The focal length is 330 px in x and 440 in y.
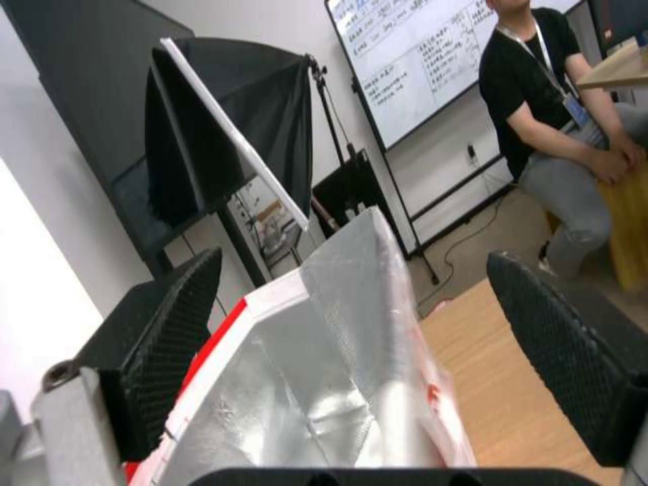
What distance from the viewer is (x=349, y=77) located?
2.416m

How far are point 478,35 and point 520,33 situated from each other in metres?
0.815

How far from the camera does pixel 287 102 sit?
4.215 feet

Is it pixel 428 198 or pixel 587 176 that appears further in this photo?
pixel 428 198

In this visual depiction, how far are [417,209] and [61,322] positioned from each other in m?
2.450

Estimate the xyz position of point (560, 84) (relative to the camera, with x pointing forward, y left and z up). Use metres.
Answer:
(1.412, -1.029, 0.527)

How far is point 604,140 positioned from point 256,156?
141.6cm

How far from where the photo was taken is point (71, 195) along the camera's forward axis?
83.6 cm

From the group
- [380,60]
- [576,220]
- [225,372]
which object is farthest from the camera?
[380,60]

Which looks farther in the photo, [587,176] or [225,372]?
[587,176]

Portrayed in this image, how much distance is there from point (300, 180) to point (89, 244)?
712 millimetres

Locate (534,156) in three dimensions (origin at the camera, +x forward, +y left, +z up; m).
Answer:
(1.446, -0.934, 0.294)

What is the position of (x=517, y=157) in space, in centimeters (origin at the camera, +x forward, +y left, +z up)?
(151.2, -89.6, 30.4)

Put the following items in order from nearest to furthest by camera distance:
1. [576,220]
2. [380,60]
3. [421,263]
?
[576,220] → [380,60] → [421,263]

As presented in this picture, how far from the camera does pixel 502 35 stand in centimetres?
142.4

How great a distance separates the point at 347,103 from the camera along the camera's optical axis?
246.3 centimetres

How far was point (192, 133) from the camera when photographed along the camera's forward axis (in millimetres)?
1070

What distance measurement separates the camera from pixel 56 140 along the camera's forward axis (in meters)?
0.853

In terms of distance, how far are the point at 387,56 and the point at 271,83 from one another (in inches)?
48.90

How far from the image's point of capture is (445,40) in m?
2.149

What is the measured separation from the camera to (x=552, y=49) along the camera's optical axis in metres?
1.410

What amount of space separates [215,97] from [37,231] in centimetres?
58.8
